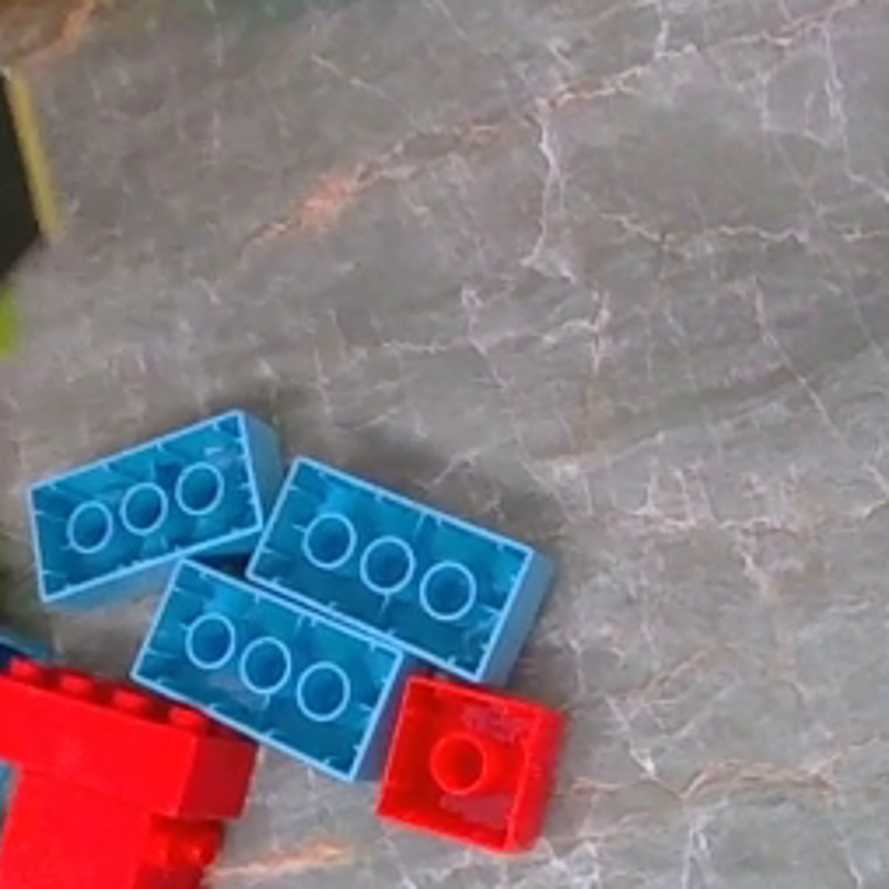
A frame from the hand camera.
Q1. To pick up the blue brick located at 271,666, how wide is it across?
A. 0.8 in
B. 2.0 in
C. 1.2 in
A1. C.

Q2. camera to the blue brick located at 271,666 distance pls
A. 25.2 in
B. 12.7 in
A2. B.

